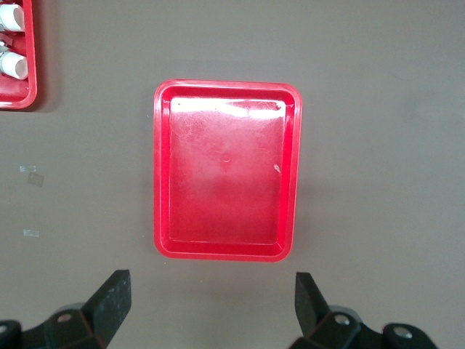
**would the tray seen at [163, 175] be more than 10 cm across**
yep

